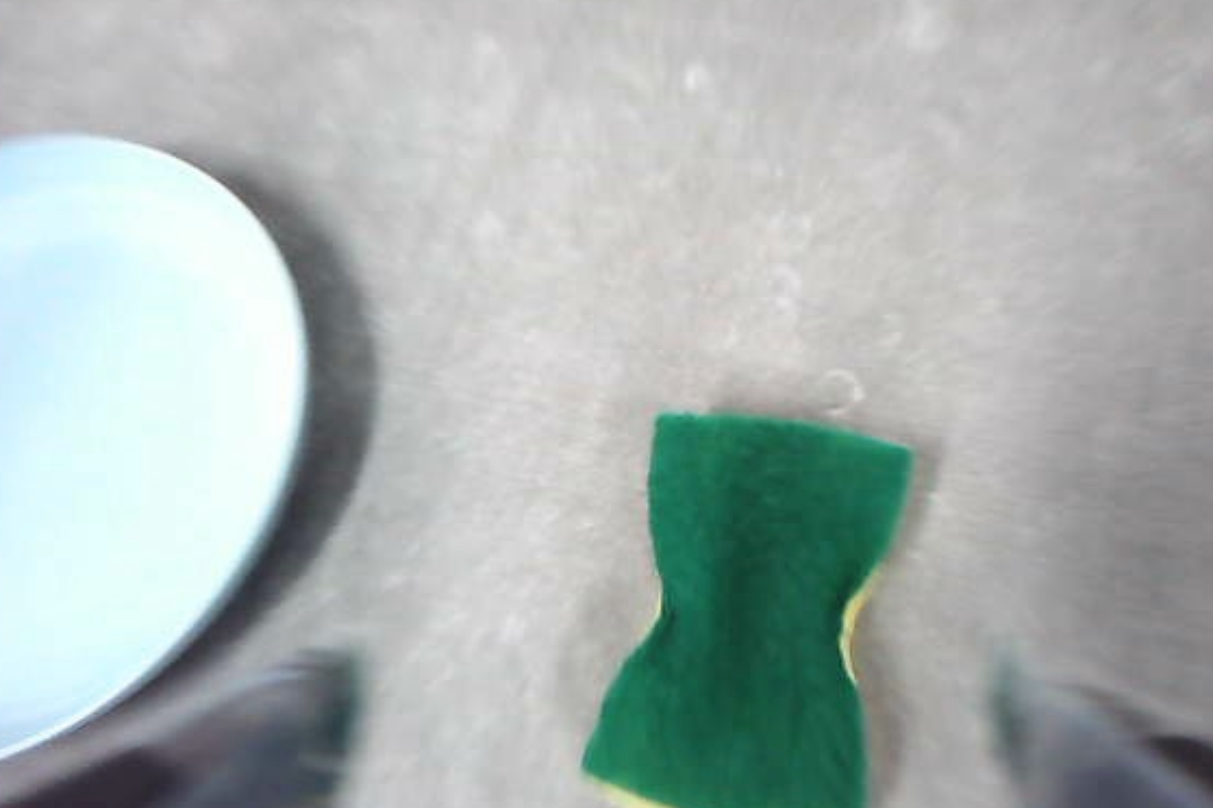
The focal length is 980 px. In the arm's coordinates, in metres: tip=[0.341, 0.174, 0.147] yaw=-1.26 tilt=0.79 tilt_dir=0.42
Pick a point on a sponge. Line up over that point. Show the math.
Sponge: at (733, 730)
Going straight down, the gripper lands at: (722, 757)
Gap right in the picture ~ 0.003 m
Gap up in the picture ~ 0.006 m
Picture right, in the arm's axes = (cos(yaw), sin(yaw)) = (cos(-1.26), sin(-1.26)) = (0.306, -0.952)
Picture up, in the arm's axes = (-sin(yaw), cos(yaw)) = (0.952, 0.306)
Move = gap right * picture right + gap up * picture up = 0.003 * (0.306, -0.952) + 0.006 * (0.952, 0.306) = (0.007, -0.001) m
Target = tip + move = (0.341, 0.174) + (0.007, -0.001) = (0.348, 0.173) m
Distance to move = sqrt(0.007**2 + (-0.001)**2) = 0.007 m
Lined up before moving (within 0.02 m)? 0.007 < 0.02, so yes
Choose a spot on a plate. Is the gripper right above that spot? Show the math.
Plate: at (138, 331)
Going straight down, the gripper lands at: (722, 757)
Gap right in the picture ~ -0.190 m
Gap up in the picture ~ 0.138 m
Picture right, in the arm's axes = (cos(yaw), sin(yaw)) = (cos(-1.26), sin(-1.26)) = (0.306, -0.952)
Picture up, in the arm's axes = (-sin(yaw), cos(yaw)) = (0.952, 0.306)
Move = gap right * picture right + gap up * picture up = -0.190 * (0.306, -0.952) + 0.138 * (0.952, 0.306) = (0.073, 0.223) m
Target = tip + move = (0.341, 0.174) + (0.073, 0.223) = (0.414, 0.397) m
Distance to move = sqrt(0.073**2 + 0.223**2) = 0.235 m
Lined up (within 0.02 m)? 0.235 >= 0.02, so no
